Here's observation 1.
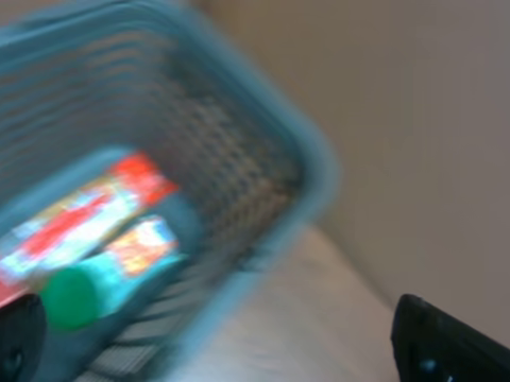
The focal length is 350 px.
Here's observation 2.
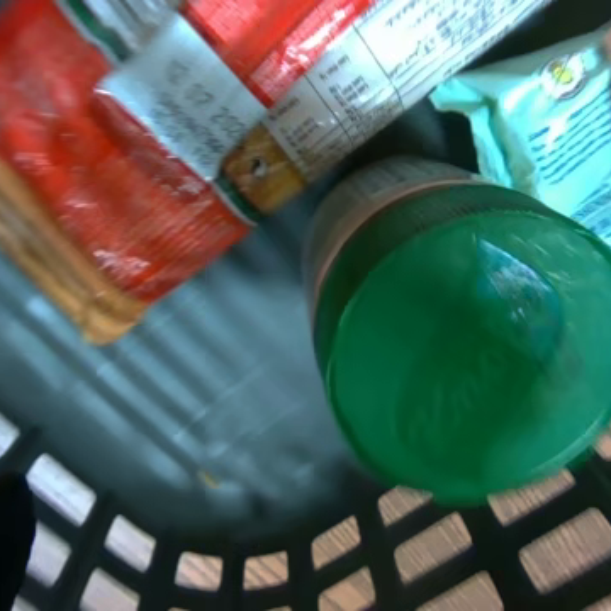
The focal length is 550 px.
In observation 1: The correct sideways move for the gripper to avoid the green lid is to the right.
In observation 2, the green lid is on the right.
